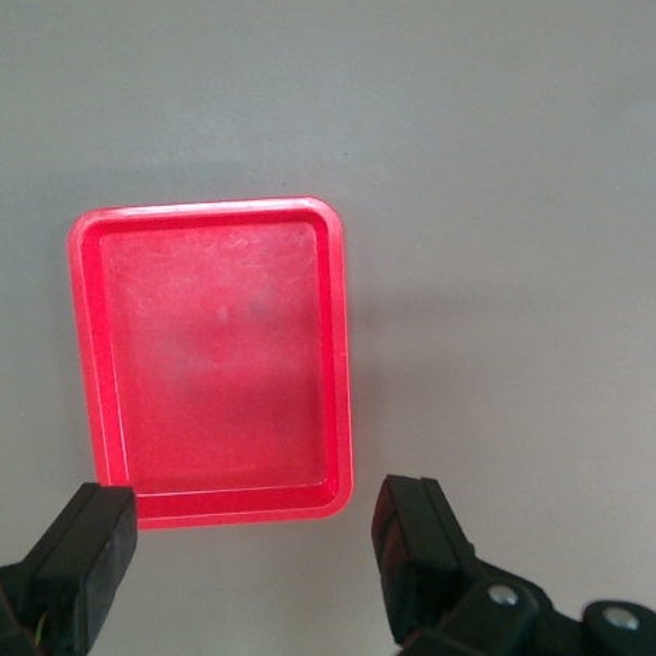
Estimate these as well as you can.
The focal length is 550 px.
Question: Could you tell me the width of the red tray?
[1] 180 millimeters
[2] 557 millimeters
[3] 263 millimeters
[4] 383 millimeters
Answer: 3

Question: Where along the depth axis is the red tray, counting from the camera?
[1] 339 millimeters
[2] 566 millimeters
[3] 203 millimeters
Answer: 2

